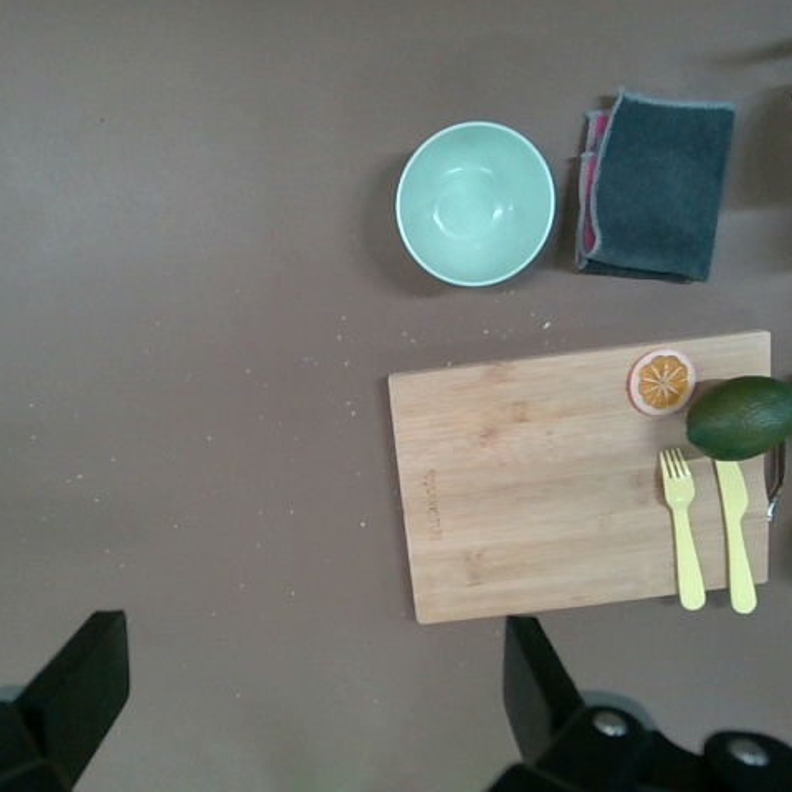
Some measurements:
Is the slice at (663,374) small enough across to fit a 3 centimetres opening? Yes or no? No
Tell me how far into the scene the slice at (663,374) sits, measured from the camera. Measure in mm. 546 millimetres
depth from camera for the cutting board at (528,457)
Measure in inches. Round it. 22 inches
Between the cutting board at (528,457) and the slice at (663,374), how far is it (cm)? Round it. 13 centimetres
